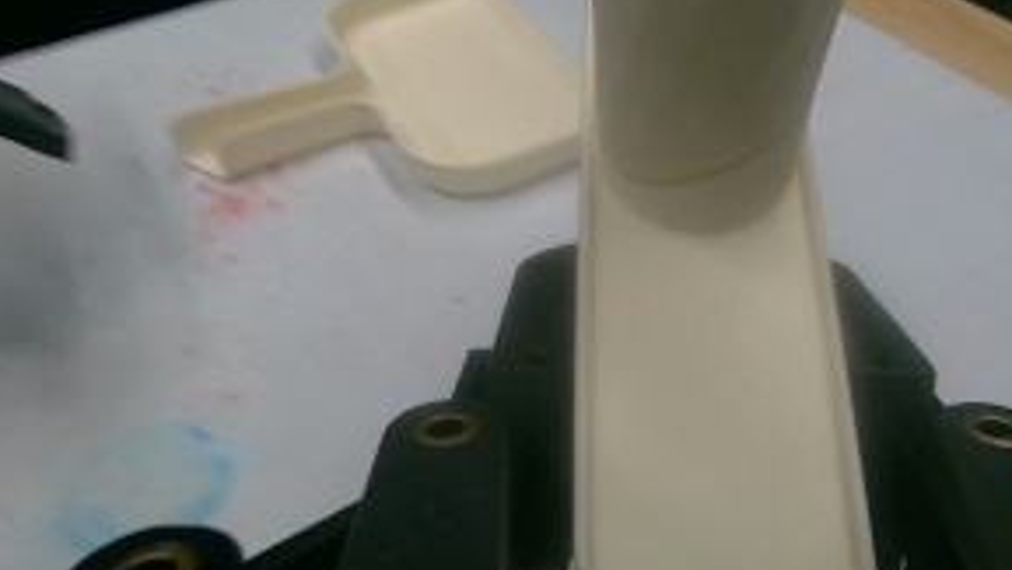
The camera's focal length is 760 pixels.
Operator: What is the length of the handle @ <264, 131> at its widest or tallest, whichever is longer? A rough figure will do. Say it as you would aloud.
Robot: three inches
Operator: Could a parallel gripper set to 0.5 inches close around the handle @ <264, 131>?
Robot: no
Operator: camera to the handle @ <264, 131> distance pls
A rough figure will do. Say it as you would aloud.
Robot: thirteen inches
